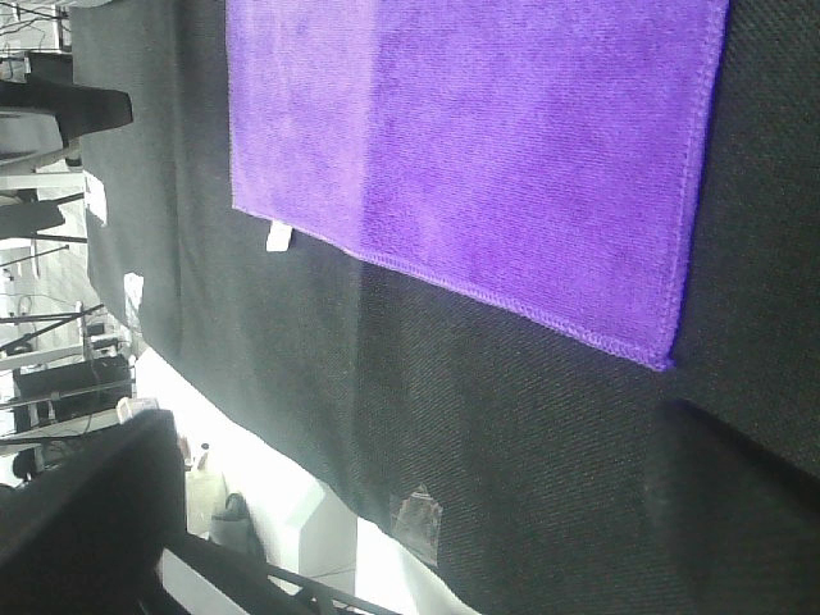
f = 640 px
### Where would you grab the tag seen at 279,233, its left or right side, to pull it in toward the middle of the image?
Right.

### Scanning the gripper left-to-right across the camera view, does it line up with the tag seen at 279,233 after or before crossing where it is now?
Before.

